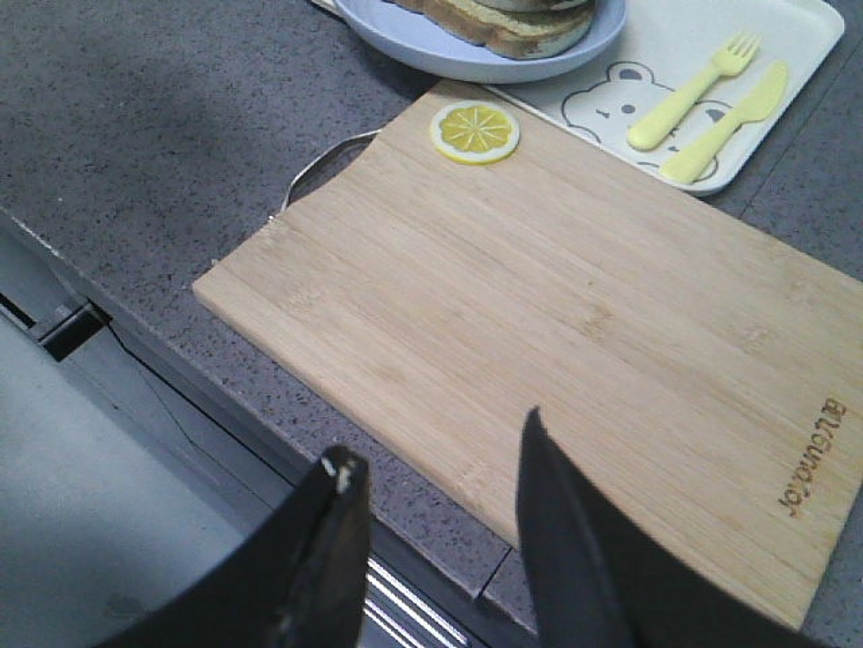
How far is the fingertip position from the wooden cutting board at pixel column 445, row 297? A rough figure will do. 25 cm
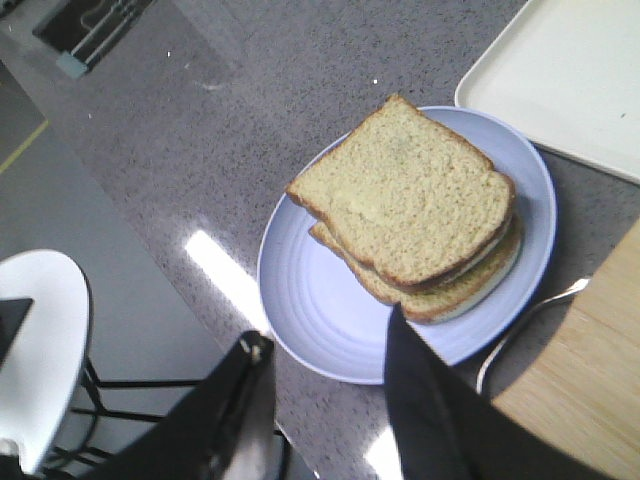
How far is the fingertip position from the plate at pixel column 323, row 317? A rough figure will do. 26 cm
